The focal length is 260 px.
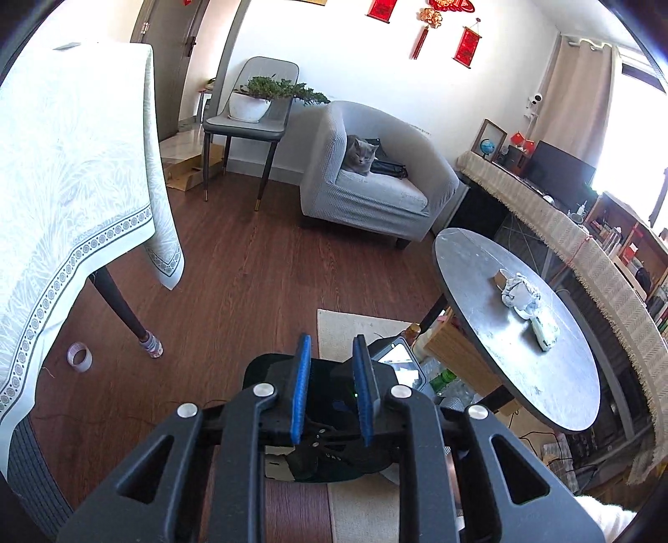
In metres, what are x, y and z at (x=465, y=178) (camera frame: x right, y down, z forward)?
(0.964, -0.702, 1.569)

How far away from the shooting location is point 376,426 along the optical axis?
0.235ft

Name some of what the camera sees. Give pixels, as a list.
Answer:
- round table (555, 389)

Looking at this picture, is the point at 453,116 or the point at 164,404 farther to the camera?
the point at 453,116

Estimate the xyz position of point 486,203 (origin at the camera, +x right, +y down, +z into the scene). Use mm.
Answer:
(1100, -522, 1535)

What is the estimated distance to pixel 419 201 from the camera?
1178 millimetres

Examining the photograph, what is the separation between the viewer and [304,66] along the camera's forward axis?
3.802 ft

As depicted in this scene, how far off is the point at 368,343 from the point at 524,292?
63.6cm

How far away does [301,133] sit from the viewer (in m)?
1.444

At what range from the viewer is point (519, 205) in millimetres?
1100

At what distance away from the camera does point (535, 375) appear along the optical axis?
23.1cm

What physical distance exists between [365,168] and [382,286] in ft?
1.760

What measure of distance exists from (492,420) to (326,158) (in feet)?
3.521

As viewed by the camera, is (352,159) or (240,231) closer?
(352,159)

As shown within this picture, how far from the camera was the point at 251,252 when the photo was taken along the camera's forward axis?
1.046 meters

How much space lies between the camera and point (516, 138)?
4.584 feet

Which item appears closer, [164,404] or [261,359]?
[261,359]

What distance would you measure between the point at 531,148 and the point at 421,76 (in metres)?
1.021
